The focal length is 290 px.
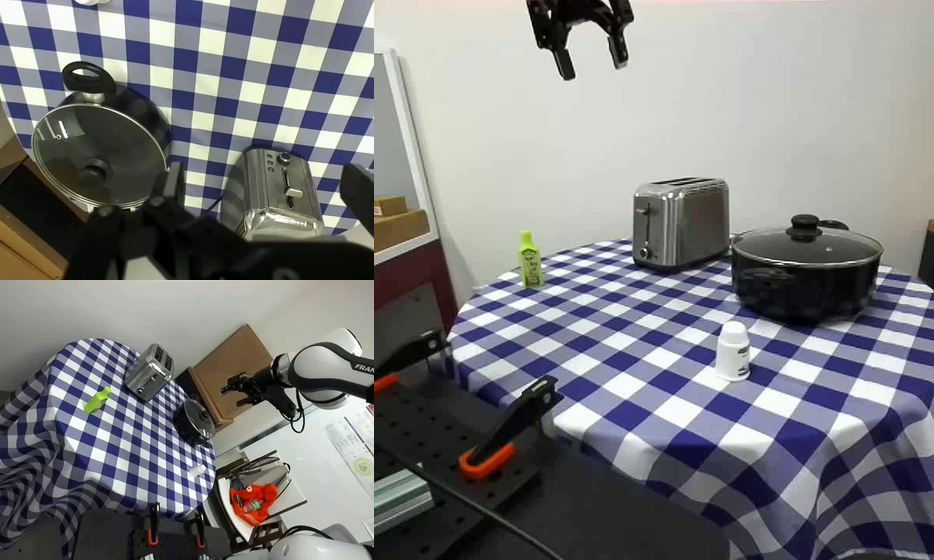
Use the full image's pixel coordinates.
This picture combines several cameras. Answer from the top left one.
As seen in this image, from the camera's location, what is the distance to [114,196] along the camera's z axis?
0.624 meters

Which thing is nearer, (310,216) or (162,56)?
(310,216)

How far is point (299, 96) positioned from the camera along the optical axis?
20.89 inches

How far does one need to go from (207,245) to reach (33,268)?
110.0 cm

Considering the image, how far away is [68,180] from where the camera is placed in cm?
60.7

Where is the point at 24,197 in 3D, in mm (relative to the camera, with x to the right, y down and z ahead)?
(-504, 179, 928)

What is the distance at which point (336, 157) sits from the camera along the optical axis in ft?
1.972

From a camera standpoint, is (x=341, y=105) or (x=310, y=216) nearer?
(x=310, y=216)

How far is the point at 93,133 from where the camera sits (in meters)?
0.529

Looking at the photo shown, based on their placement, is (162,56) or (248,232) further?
(162,56)

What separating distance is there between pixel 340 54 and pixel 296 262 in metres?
0.494

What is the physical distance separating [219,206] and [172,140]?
9.01 inches

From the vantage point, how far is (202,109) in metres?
0.576

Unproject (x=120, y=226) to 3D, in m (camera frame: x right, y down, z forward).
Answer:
(-0.023, 0.030, 0.102)

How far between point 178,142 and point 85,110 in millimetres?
210

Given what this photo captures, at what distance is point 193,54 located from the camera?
0.511m

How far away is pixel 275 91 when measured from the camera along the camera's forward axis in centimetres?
53.2
